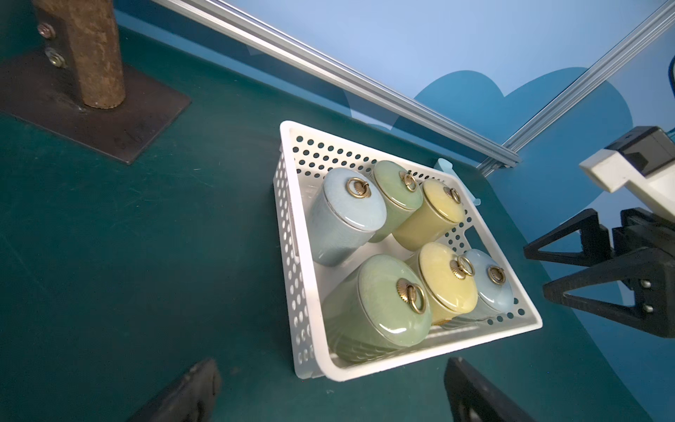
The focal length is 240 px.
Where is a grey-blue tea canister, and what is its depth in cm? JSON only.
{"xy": [348, 211], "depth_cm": 22.6}
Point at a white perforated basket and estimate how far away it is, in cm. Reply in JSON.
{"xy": [315, 151], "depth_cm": 30.5}
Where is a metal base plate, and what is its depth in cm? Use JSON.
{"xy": [118, 130], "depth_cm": 24.9}
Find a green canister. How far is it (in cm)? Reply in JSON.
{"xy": [376, 311], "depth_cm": 18.2}
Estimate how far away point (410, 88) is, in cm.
53.1
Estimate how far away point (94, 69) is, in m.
0.221
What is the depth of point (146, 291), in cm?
19.3
